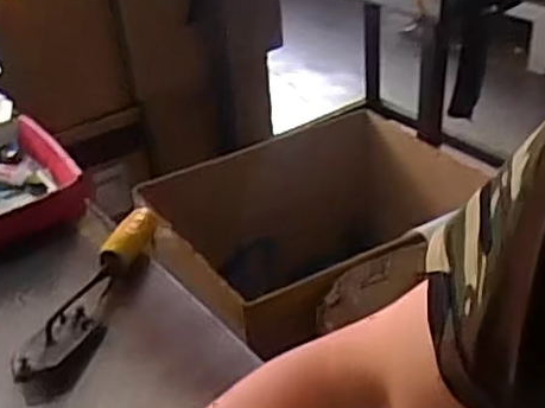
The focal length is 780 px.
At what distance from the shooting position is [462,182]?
197.6cm

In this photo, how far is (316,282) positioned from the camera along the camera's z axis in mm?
1186

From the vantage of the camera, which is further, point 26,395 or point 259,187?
point 259,187

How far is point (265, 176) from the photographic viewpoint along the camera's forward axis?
5.275 ft

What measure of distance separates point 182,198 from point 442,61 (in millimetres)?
600

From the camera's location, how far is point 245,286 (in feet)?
5.772

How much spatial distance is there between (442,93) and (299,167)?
1.130ft

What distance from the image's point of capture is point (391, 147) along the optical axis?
1793mm

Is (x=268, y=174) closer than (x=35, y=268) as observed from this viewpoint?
No

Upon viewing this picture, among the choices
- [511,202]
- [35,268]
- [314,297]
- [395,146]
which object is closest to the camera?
[511,202]

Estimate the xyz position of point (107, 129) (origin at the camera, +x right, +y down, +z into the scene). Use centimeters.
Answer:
(-48.8, -21.9, 228.4)

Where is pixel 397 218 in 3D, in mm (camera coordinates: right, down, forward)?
(307, 37, 1919)

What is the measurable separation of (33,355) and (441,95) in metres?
1.183

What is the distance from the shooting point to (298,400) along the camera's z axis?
0.410 metres

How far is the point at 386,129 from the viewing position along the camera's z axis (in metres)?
1.754

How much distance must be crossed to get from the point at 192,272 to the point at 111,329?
383 mm

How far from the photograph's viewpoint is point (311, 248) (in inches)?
71.33

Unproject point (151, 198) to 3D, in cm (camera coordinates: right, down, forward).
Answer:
(-23.6, -1.0, 150.6)

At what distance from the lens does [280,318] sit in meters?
1.170

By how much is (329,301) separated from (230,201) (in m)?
0.473

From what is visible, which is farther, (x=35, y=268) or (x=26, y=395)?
(x=35, y=268)

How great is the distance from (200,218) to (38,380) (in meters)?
0.904

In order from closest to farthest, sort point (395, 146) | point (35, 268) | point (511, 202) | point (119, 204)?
point (511, 202)
point (35, 268)
point (395, 146)
point (119, 204)
